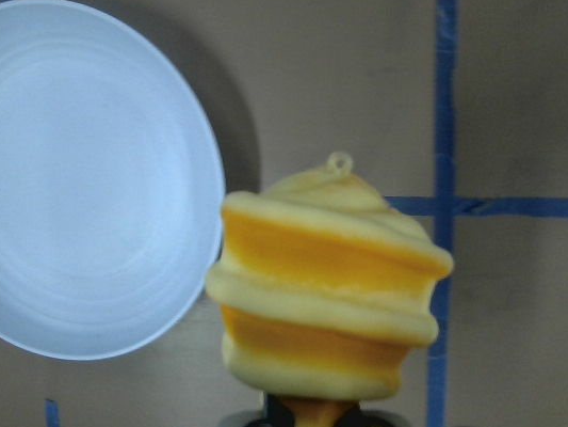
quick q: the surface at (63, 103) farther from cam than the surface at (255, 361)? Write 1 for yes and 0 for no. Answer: 1
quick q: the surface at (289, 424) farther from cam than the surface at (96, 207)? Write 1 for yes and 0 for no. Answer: 0
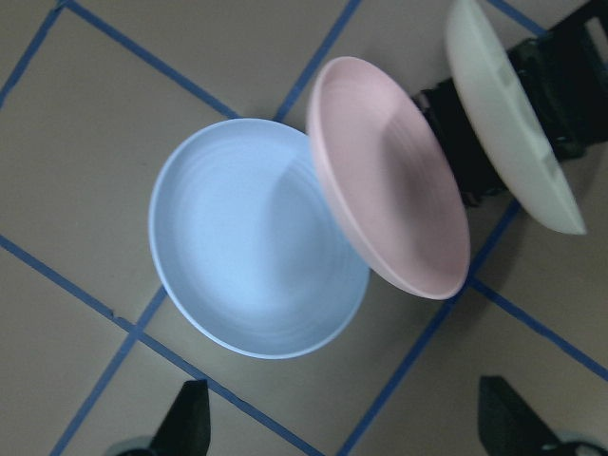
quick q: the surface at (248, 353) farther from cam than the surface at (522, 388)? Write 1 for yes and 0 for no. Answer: 0
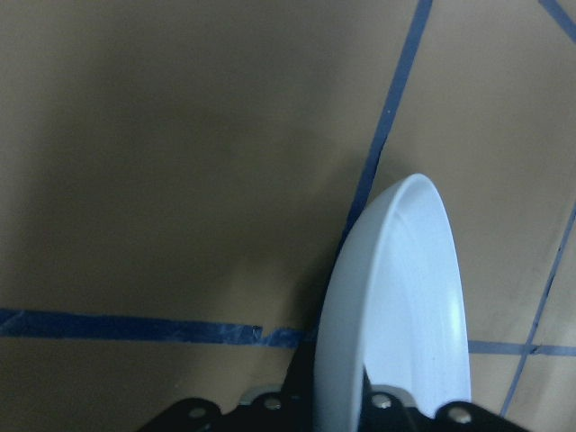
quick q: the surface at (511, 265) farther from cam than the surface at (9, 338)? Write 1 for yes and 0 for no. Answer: 1
